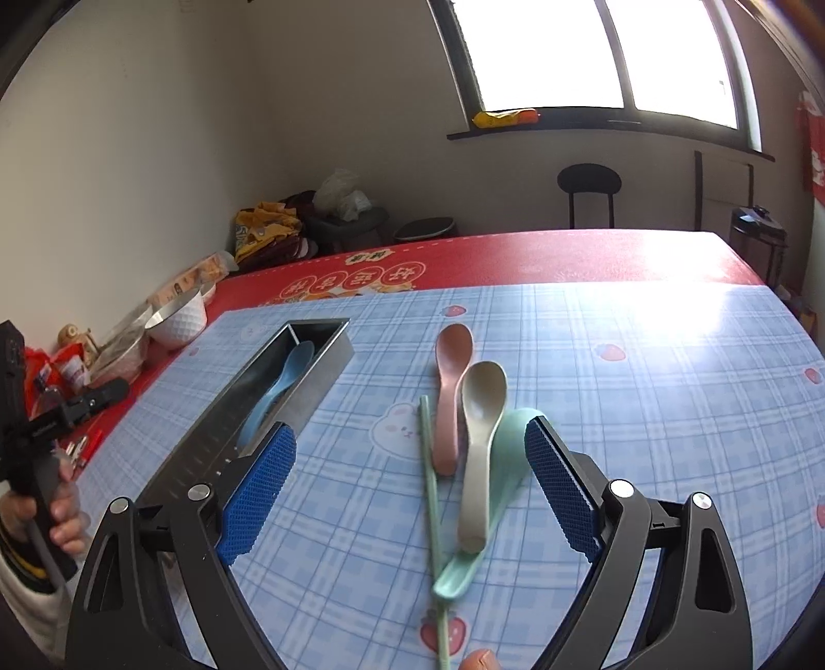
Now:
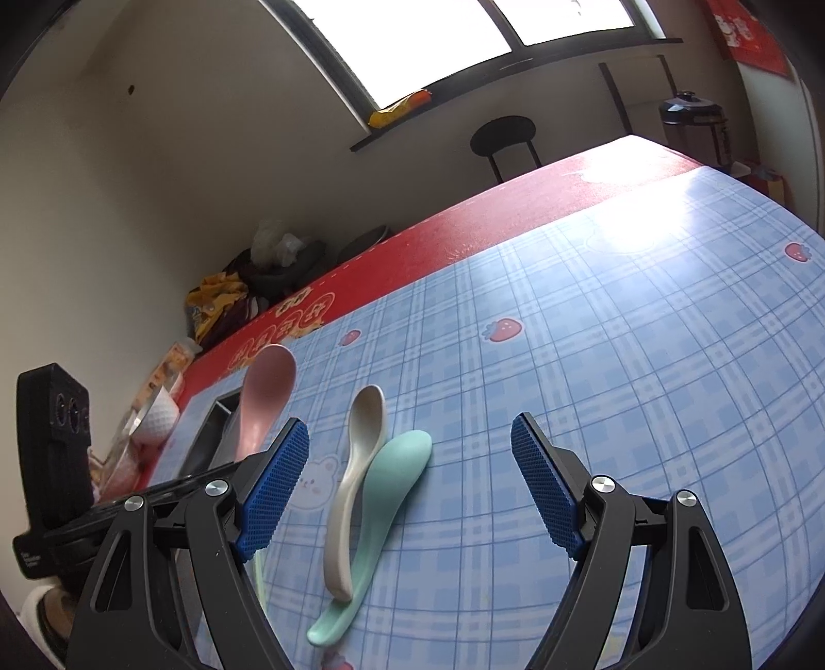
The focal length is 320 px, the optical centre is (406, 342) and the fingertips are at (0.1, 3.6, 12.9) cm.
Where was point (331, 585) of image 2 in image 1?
[469, 537]
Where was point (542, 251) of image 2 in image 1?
[638, 302]
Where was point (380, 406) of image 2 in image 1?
[503, 381]
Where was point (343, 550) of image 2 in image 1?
[486, 500]
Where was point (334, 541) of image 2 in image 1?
[479, 491]
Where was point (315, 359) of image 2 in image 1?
[411, 318]
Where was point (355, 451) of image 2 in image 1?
[476, 413]
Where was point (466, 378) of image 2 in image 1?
[582, 379]
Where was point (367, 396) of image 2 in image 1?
[486, 369]
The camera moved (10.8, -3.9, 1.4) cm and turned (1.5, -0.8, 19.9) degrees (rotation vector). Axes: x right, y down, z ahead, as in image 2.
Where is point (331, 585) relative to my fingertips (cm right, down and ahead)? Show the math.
Same point in image 1: (469, 537)
Lens distortion: too large to triangulate
Depth: about 12.4 cm
Right of the camera: about -3.8 cm
Down from the camera: about 12.4 cm
From the fingertips = (right, down, depth) - fingertips = (-3.8, 12.4, 12.4) - (0.1, 3.6, 12.9) = (-3.9, 8.8, -0.5) cm
Between the fingers? no
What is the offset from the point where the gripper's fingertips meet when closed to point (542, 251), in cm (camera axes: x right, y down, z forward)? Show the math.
Same point in image 1: (638, 302)
Lens distortion: too large to triangulate
Depth: about 26.6 cm
Right of the camera: about 12.5 cm
Down from the camera: about -8.3 cm
From the fingertips = (right, down, depth) - fingertips = (12.5, -8.3, 26.6) - (0.1, 3.6, 12.9) = (12.4, -11.9, 13.7) cm
Between the fingers? no
